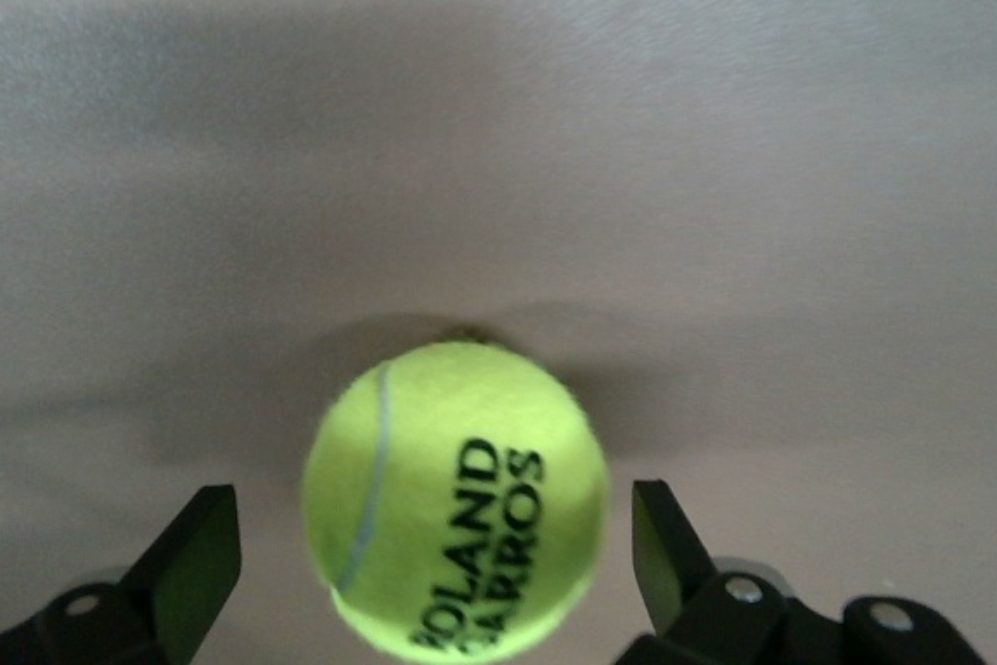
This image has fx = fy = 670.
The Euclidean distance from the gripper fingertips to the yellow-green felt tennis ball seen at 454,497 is 4 centimetres.
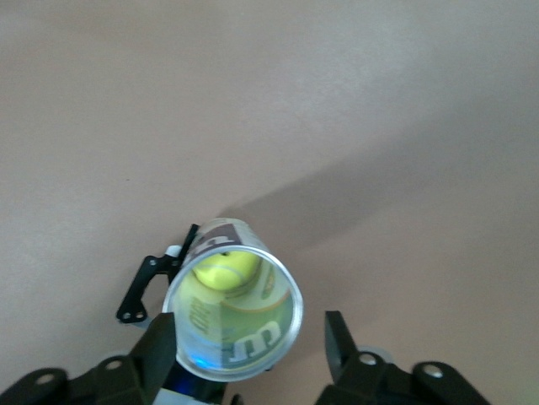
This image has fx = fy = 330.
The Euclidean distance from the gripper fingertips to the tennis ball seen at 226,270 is 15 centimetres.
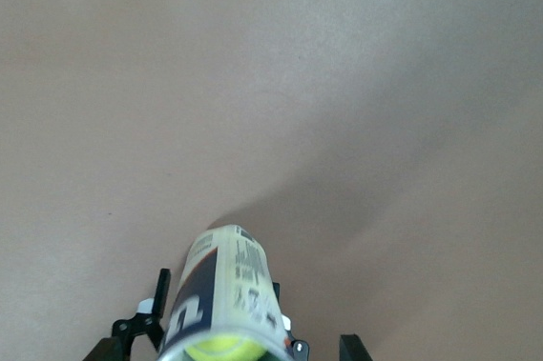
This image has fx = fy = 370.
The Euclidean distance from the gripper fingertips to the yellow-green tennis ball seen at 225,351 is 9 centimetres.
